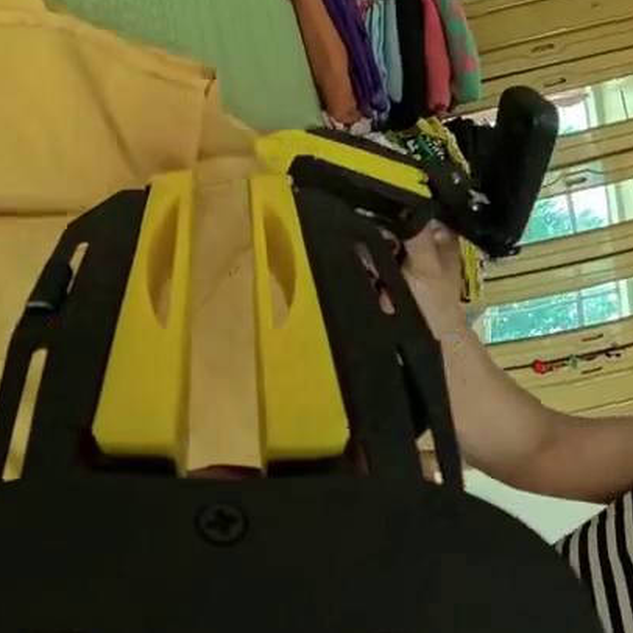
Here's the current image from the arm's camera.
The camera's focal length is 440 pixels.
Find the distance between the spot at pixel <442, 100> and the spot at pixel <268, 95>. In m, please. 1.08 meters
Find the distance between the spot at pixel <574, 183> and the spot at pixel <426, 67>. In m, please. 1.08 meters
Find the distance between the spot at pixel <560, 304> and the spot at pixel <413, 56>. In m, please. 1.51 meters
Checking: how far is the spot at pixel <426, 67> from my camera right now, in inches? 56 inches
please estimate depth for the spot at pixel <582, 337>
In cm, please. 220 centimeters
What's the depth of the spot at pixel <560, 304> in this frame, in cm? 220 centimeters
